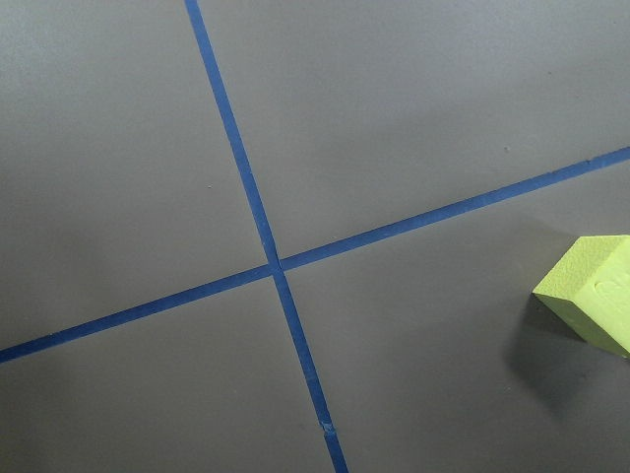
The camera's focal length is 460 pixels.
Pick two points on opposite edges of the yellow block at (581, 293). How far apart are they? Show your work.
True size ≈ 7.5 cm
Endpoints: (581, 237), (581, 336)
Size in pixels = 336 - 237 = 99 px
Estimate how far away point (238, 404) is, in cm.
36.4
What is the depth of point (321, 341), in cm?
36.6
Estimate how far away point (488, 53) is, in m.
0.369
